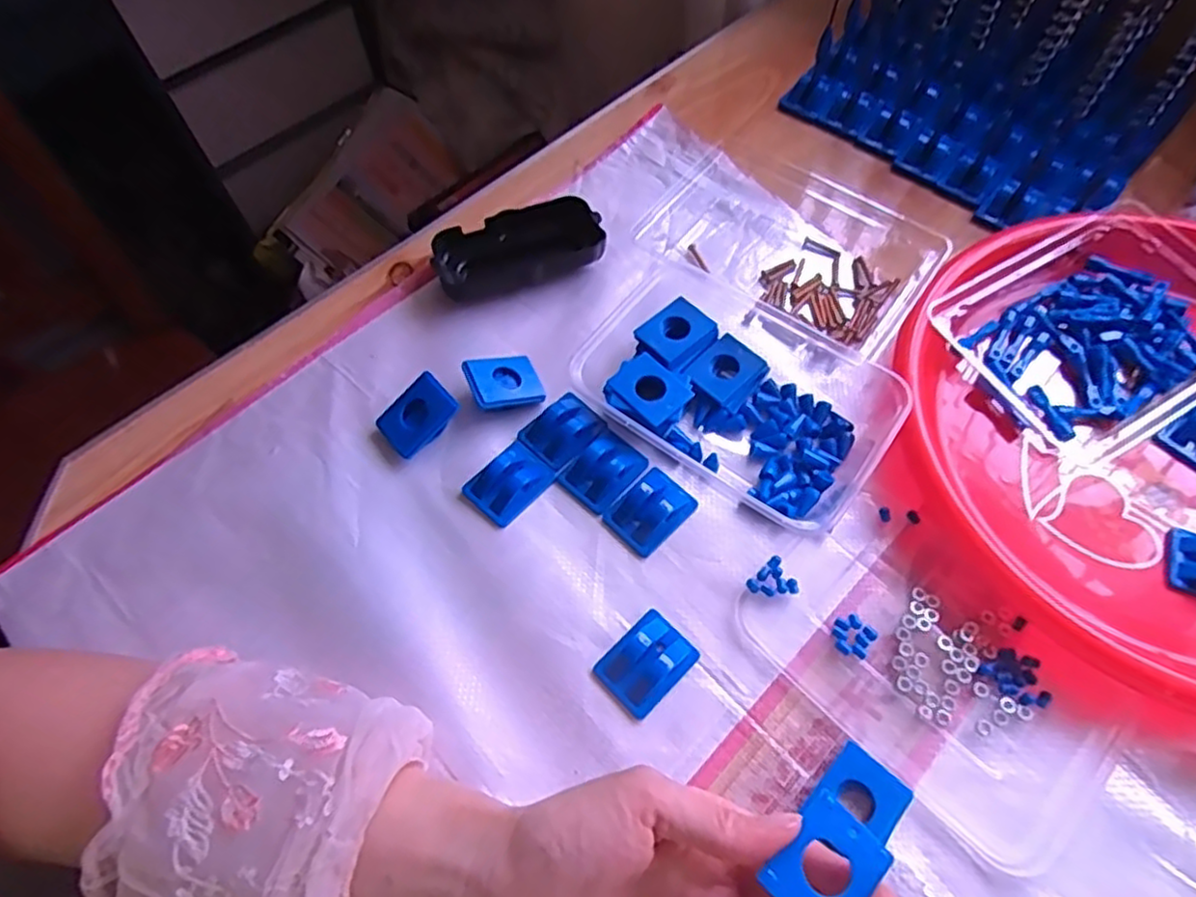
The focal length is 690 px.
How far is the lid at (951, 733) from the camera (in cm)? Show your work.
Opposite edges: (742, 595), (1071, 843)
Actual span: about 20.0 cm
Apparent span = sqrt((1071 - 742)^2 + (843 - 595)^2) = 412 px
Depth = focal length * actual span / apparent span = 690 * 20.0 / 412 = 33.5 cm
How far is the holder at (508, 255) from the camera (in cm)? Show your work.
Opposite edges: (433, 269), (601, 220)
Actual span: about 11.7 cm
Apparent span = sqrt((601 - 433)^2 + (269 - 220)^2) = 175 px
Depth = focal length * actual span / apparent span = 690 * 11.7 / 175 = 46.1 cm
